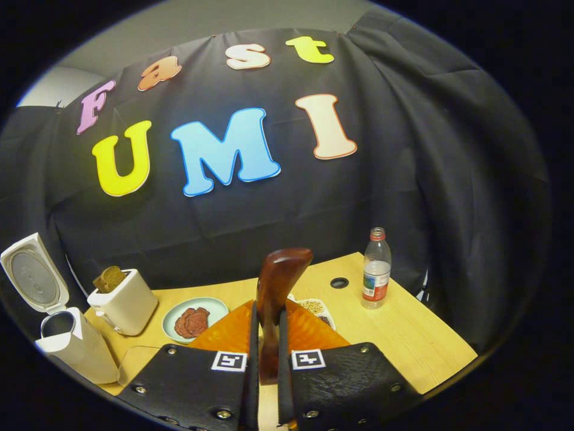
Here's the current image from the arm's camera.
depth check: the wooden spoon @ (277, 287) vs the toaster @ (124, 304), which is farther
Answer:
Between the wooden spoon @ (277, 287) and the toaster @ (124, 304), the object deeper in the scene is the toaster.
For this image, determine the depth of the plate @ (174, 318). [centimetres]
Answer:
The photo places the plate @ (174, 318) at a depth of 41.0 centimetres.
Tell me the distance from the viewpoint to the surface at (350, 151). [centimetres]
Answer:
The camera's distance to the surface at (350, 151) comes out to 67.7 centimetres.
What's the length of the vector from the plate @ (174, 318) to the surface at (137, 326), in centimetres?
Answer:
The actual distance between the plate @ (174, 318) and the surface at (137, 326) is close to 12.6 centimetres.
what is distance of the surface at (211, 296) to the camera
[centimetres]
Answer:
The surface at (211, 296) has a depth from the camera of 54.6 centimetres.
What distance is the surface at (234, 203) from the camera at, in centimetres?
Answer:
The surface at (234, 203) sits 64.7 centimetres from the camera.
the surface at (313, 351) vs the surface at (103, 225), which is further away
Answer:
Depth comparison of the surface at (313, 351) and the surface at (103, 225): the farther is the surface at (103, 225).
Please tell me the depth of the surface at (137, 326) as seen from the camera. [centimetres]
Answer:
The distance between the lens and the surface at (137, 326) is 32.9 centimetres.
